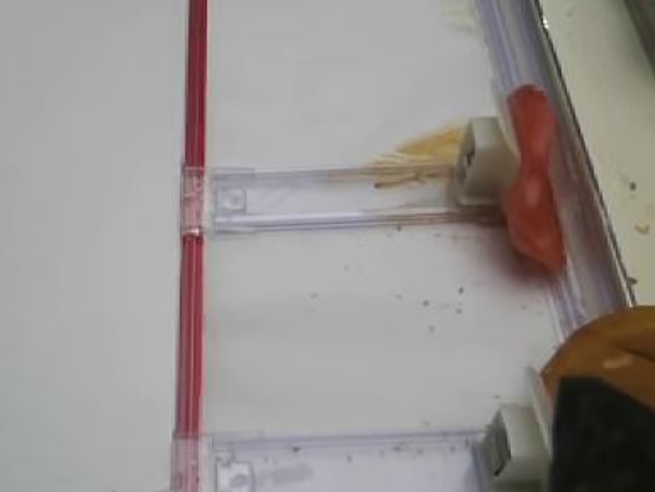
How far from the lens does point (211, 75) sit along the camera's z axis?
45.2 centimetres

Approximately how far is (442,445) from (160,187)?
183 mm

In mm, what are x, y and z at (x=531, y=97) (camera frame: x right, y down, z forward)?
(91, -66, 383)

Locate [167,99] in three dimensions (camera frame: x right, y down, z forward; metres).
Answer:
(-0.086, -0.079, 0.442)

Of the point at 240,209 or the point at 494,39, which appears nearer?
the point at 240,209

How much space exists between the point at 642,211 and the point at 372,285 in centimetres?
13.3

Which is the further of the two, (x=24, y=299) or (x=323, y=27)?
(x=323, y=27)

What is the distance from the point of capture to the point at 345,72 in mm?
456

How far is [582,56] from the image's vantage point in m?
0.462

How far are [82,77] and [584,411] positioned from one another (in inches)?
15.55

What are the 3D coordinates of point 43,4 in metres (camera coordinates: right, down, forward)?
(-0.168, -0.143, 0.482)

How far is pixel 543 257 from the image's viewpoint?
0.367m

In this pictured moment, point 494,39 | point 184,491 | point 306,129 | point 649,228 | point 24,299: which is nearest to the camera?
point 184,491

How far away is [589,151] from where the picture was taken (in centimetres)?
42.5

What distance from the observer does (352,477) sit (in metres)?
0.333

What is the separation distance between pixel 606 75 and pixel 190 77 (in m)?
0.220

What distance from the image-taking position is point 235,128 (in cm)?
43.2

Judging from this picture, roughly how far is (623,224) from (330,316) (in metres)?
0.145

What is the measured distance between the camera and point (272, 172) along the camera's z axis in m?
0.417

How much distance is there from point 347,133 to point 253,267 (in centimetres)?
9.3

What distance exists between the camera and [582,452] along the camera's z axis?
112 mm

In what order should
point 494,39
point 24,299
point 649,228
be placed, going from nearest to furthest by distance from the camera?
point 24,299 → point 649,228 → point 494,39

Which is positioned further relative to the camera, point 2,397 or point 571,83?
point 571,83
